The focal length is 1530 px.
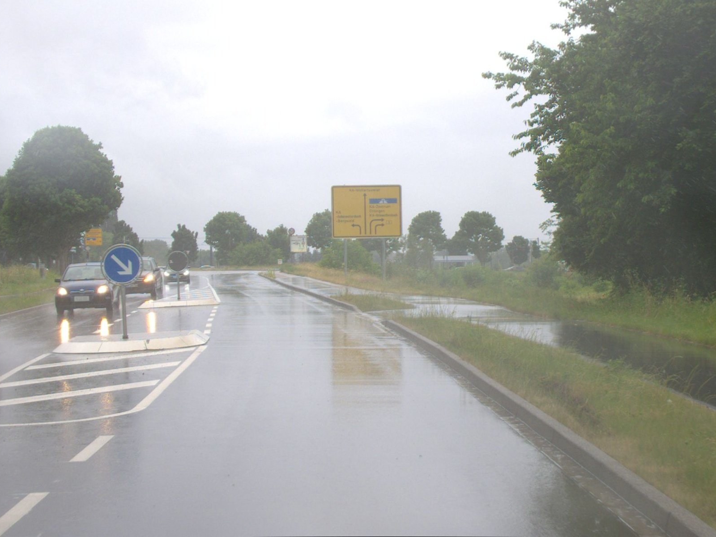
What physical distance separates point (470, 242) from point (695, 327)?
53318 mm

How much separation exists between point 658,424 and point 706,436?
0.54 m

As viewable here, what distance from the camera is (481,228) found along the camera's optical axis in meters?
78.6

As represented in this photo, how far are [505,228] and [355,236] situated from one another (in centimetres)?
770

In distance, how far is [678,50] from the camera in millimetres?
32078

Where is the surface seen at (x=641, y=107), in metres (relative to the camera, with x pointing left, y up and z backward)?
(-6.35, 3.58, -34.31)

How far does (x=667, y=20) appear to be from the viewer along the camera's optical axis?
31.9 m

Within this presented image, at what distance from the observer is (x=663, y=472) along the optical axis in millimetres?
9877

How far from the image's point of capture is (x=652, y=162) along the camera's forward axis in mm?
33388

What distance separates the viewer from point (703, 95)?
31786 millimetres

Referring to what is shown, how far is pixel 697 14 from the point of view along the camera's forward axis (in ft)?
105

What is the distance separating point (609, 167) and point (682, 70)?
2603 mm

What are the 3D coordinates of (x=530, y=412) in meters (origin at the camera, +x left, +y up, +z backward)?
(-1.59, -1.32, -14.05)

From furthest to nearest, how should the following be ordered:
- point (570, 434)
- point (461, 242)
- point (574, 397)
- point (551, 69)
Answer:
point (461, 242) → point (551, 69) → point (574, 397) → point (570, 434)

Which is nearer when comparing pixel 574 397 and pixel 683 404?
pixel 683 404

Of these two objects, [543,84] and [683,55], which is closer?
[683,55]

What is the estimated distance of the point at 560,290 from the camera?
44116 millimetres

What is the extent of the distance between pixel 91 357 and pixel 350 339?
56494mm

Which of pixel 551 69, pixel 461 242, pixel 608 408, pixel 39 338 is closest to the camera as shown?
pixel 608 408

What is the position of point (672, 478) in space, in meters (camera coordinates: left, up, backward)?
(-1.98, -1.31, -9.66)

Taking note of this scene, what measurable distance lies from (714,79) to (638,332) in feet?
20.2

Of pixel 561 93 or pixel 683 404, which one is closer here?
pixel 683 404

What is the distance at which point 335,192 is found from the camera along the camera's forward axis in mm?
78846
